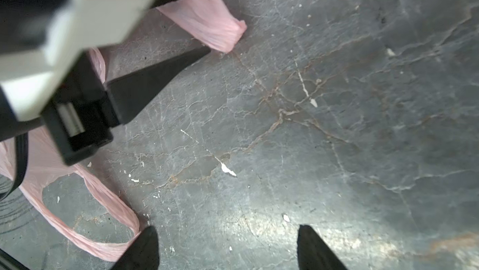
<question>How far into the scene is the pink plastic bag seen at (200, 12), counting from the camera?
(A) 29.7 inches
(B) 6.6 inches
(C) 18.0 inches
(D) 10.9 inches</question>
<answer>B</answer>
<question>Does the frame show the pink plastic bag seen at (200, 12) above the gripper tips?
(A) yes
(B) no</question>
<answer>A</answer>
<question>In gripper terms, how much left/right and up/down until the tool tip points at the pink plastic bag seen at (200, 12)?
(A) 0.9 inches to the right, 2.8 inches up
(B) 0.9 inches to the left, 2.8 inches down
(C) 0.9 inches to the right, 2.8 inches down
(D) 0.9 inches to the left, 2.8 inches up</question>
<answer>D</answer>
